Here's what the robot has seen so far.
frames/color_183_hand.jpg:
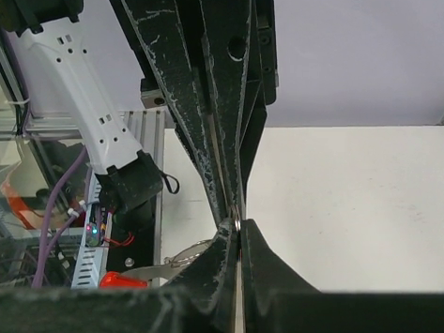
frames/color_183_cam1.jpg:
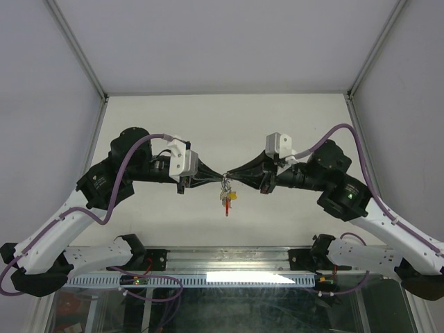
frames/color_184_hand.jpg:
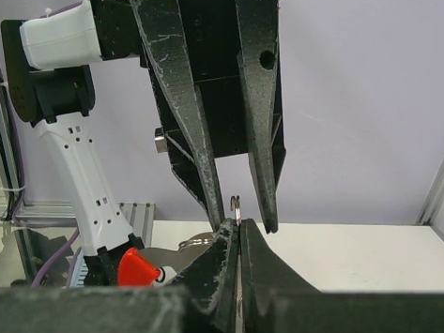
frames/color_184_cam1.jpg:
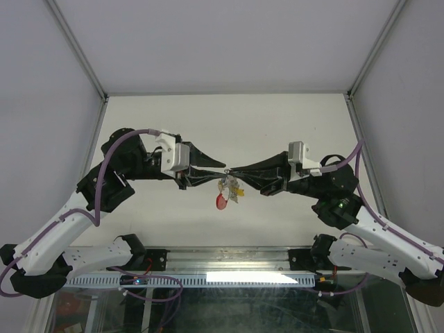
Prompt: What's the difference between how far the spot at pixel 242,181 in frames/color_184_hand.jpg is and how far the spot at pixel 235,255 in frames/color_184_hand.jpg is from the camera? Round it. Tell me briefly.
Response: Just about 77 cm.

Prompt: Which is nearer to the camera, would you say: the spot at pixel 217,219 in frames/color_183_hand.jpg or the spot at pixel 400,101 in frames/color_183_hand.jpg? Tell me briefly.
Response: Closer: the spot at pixel 217,219 in frames/color_183_hand.jpg

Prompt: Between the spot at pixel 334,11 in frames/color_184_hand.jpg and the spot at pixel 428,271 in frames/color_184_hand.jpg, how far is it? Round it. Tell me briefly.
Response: 58 cm

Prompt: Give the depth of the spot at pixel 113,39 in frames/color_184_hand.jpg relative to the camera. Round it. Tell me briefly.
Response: About 33 cm from the camera.

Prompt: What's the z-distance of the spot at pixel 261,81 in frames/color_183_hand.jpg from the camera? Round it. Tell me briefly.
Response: I'd say 19 cm.

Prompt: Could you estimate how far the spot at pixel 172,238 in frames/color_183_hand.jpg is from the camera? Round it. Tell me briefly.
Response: 60 cm, roughly.

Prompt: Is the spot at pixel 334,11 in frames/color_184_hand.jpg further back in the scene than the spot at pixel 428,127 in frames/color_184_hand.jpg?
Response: Nope

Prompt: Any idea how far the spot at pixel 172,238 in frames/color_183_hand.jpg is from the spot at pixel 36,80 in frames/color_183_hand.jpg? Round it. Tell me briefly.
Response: About 44 cm.

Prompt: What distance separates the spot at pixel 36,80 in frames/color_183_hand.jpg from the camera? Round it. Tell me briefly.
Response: It's 76 cm away.

